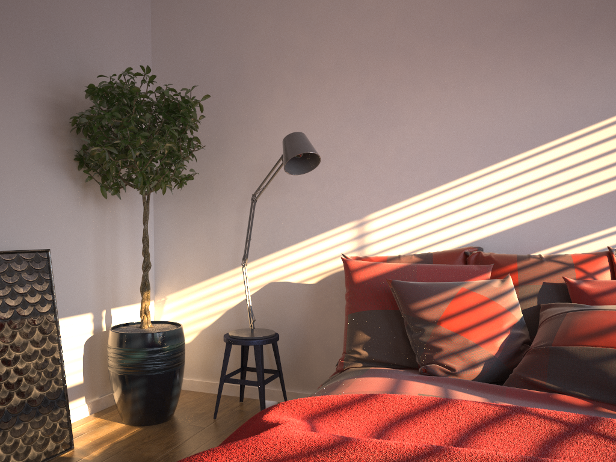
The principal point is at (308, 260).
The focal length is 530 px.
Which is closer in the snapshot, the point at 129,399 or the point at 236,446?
the point at 236,446

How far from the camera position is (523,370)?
2.01 metres

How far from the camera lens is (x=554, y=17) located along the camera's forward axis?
9.15 feet

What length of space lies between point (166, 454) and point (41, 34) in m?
2.28

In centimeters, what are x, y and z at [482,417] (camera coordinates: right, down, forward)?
(46, 42, 141)

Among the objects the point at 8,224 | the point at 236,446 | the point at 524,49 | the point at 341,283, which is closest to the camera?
the point at 236,446

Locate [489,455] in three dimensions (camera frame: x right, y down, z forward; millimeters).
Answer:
(376, 404, 1101)

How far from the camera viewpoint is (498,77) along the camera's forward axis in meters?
2.90

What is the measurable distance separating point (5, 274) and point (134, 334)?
0.73 metres

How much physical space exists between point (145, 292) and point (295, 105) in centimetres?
146

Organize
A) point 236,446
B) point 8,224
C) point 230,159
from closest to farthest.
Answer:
1. point 236,446
2. point 8,224
3. point 230,159

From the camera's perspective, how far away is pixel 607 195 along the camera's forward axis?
2.74m

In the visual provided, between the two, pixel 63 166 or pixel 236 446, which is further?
pixel 63 166

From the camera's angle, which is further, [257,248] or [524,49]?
[257,248]

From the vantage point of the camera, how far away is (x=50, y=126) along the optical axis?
2893mm

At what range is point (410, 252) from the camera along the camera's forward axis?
312 centimetres

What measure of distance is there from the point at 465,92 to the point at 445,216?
2.28 ft

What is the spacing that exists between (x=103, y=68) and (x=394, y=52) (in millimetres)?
1759

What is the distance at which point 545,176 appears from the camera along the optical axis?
9.33 ft

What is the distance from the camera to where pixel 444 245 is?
120 inches

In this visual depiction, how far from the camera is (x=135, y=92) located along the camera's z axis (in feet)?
9.07

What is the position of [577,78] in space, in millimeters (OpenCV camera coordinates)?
(1400, -943, 2763)

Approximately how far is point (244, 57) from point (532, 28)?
5.62 ft
